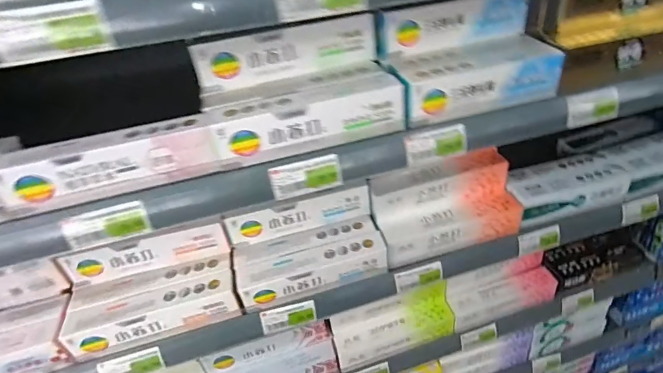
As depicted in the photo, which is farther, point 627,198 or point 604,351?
point 604,351

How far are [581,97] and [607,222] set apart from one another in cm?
29.6

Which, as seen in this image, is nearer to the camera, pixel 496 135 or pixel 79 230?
pixel 79 230

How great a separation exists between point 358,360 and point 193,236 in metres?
0.386

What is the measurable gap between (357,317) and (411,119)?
44.4 cm

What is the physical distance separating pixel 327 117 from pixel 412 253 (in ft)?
0.920

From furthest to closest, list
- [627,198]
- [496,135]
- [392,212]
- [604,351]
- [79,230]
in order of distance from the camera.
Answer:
1. [604,351]
2. [627,198]
3. [392,212]
4. [496,135]
5. [79,230]

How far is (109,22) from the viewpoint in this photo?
1.150ft

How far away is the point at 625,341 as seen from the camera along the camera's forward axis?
108.6 cm

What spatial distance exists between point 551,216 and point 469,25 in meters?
0.357

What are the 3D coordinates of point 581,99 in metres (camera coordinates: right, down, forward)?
(0.343, -0.119, 0.530)

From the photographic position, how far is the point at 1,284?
1.962ft

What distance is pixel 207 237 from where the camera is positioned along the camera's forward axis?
62.1 centimetres

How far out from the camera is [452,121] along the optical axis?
0.507 metres

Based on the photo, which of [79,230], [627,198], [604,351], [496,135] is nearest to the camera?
[79,230]

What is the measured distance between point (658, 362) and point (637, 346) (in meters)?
0.154

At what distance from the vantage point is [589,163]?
2.295 feet

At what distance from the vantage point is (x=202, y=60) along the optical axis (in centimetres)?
48.7

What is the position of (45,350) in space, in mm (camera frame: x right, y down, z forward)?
(-370, 213, 571)

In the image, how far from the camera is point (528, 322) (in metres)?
0.877

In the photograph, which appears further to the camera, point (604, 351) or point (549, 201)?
point (604, 351)

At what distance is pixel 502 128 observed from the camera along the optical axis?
56.7 cm

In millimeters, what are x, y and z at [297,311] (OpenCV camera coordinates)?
(-50, 189, 632)
